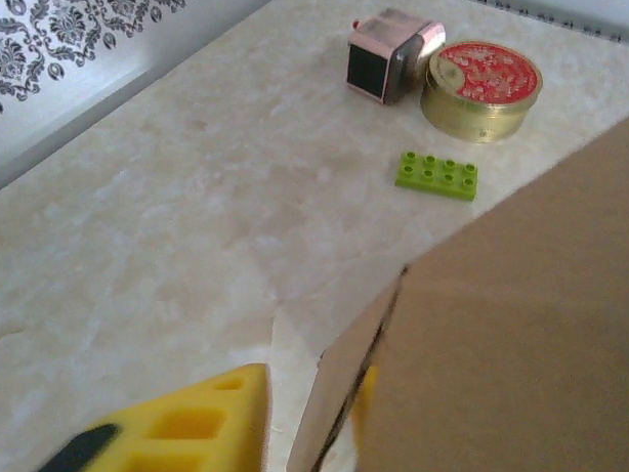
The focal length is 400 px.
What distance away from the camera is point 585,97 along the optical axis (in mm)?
402

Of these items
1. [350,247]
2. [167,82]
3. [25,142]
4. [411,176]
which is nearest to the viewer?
[350,247]

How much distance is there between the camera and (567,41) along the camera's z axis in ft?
1.51

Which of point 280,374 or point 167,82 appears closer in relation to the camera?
point 280,374

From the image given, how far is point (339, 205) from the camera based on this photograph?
1.050 ft

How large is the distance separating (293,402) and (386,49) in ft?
0.96

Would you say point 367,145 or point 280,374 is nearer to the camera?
point 280,374

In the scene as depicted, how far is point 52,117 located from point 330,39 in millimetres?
297

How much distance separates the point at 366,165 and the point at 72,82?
0.28m

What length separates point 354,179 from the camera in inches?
13.21

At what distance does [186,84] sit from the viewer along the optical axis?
40.6 centimetres

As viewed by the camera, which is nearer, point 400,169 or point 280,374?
point 280,374

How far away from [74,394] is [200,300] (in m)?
0.09

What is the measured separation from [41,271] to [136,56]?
0.798 feet

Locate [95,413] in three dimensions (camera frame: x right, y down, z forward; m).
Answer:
(-0.128, 0.104, 0.230)

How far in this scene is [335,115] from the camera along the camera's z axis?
15.03 inches

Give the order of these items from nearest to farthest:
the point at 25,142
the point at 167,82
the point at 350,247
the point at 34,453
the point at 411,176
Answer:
the point at 34,453, the point at 350,247, the point at 411,176, the point at 25,142, the point at 167,82

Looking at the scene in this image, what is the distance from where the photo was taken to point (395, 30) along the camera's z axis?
0.36 meters

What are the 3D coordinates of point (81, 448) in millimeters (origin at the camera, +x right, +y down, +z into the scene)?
(-34, 31, 57)

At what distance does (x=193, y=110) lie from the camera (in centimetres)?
38.4

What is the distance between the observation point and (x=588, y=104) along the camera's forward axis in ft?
1.30

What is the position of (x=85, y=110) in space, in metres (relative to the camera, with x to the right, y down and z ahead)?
(-0.221, -0.122, 0.383)

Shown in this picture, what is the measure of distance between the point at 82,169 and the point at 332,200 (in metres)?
0.21
